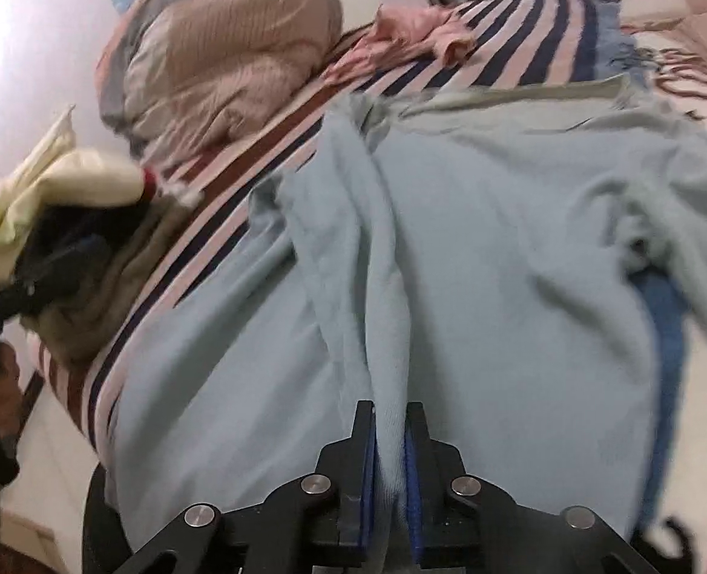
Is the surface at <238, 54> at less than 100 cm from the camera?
Yep.
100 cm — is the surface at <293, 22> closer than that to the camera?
Yep.
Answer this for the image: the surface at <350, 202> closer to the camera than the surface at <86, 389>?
Yep.
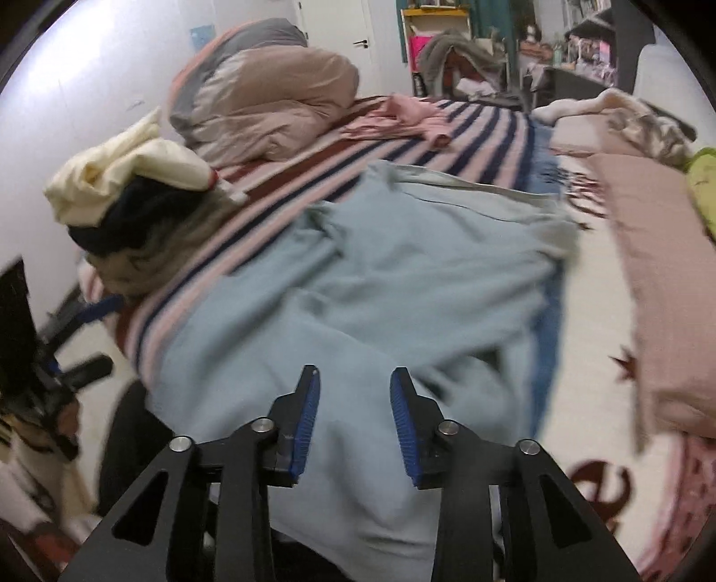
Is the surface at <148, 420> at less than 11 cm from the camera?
Nope.
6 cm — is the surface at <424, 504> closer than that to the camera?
Nope.
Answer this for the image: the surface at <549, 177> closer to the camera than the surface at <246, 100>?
Yep.
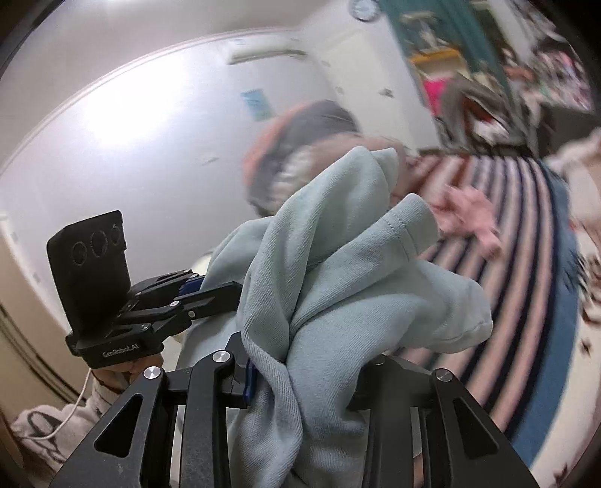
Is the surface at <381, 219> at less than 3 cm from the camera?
Nope.
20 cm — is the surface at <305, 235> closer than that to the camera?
Yep.
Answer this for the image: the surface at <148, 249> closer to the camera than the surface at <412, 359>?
Nope.
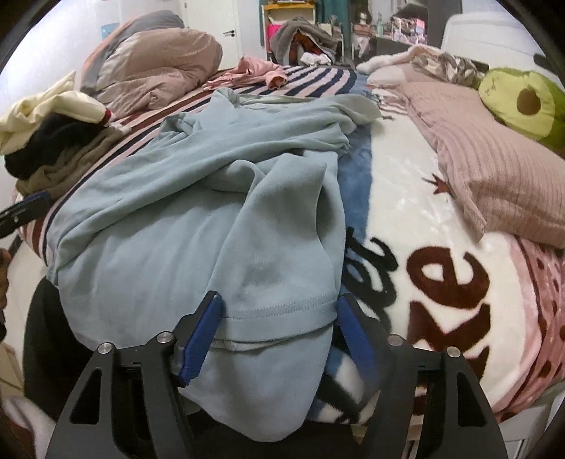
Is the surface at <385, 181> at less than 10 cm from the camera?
Nope.
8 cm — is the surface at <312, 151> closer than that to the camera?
Nope.
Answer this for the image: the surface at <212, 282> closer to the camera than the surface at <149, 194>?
Yep.
